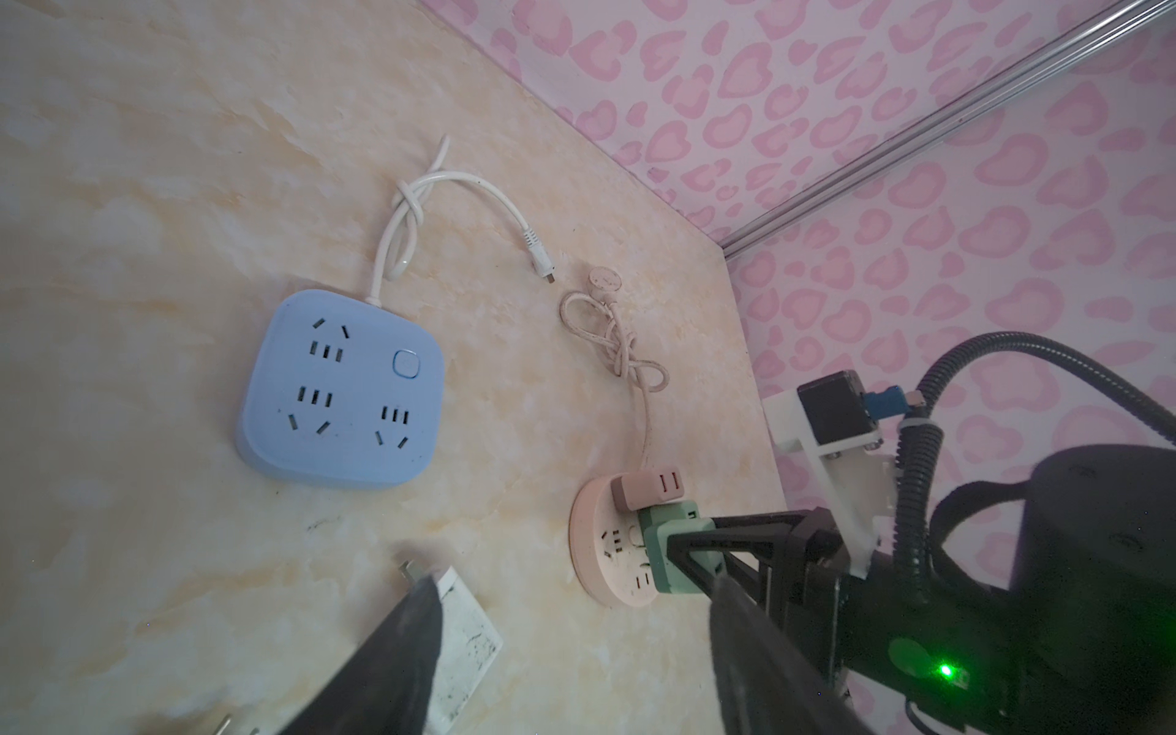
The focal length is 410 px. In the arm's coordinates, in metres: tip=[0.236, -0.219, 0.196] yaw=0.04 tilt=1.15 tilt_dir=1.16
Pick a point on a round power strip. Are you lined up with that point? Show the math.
Round power strip: at (606, 542)
Spot straight below the gripper: (323, 604)
Error right in the image ~ 0.184 m
Error up in the image ~ 0.039 m
Image right, in the arm's axes = (cos(yaw), sin(yaw)) = (cos(0.04), sin(0.04)) = (0.999, 0.040)
Image up, in the arm's axes = (-sin(yaw), cos(yaw)) = (-0.040, 0.999)
Move = error right * image right + error up * image up = 0.184 * (0.999, 0.040) + 0.039 * (-0.040, 0.999) = (0.182, 0.046) m
Target = tip + move = (0.236, -0.219) + (0.182, 0.046) = (0.418, -0.173) m
Length of the move = sqrt(0.182**2 + 0.046**2) = 0.188 m
Lined up (within 0.02 m)? 0.188 >= 0.02, so no
